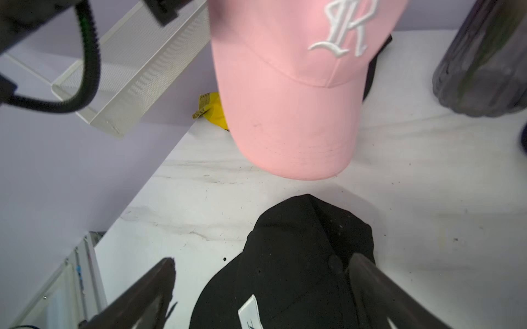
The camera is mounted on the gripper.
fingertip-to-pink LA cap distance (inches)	4.3
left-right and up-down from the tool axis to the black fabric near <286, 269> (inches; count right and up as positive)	+0.9, -3.1
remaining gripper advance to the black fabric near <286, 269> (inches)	2.1
